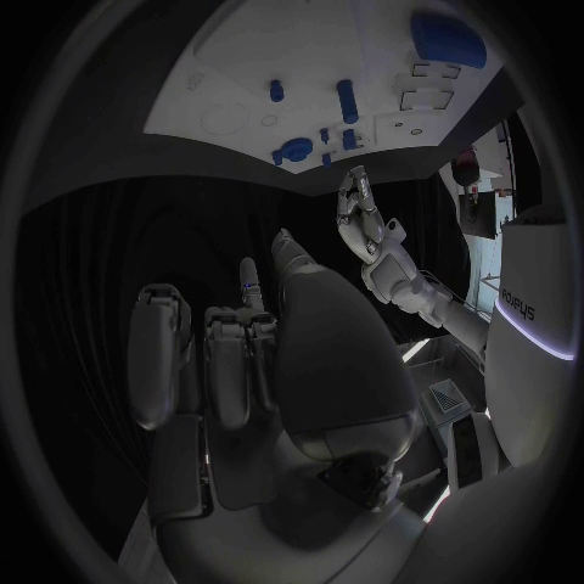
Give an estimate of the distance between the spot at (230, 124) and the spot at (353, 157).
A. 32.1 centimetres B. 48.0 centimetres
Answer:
A
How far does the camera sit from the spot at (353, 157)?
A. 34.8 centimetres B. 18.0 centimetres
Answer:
A
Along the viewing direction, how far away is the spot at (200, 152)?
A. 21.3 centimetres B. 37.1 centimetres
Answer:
A
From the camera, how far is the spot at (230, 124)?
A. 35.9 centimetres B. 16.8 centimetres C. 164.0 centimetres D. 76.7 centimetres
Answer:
B
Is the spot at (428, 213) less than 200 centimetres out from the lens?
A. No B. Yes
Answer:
B
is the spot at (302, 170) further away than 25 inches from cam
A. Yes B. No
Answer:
B
